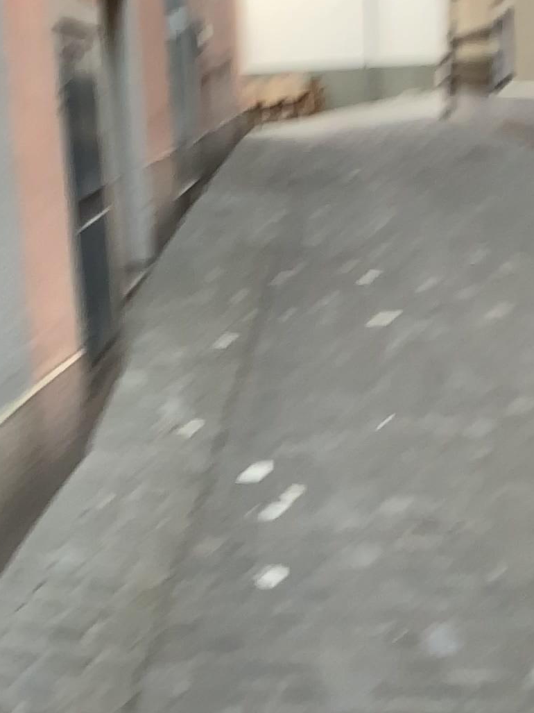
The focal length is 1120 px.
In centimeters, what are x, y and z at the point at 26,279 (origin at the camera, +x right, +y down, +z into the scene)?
(-67, -22, 310)

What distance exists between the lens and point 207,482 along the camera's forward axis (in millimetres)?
3475

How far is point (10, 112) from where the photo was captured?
117 inches

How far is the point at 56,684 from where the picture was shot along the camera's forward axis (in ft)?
8.10

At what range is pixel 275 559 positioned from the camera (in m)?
2.99

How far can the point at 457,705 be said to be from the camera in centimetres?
235

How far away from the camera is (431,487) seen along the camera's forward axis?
3345mm

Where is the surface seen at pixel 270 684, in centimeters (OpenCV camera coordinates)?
(1, 70, 246)

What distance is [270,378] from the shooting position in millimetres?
4399

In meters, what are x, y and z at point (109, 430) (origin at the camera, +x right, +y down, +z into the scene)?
(-0.54, 0.25, 3.83)

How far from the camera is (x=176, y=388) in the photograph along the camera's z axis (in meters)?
4.28

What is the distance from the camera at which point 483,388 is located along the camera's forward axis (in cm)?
411
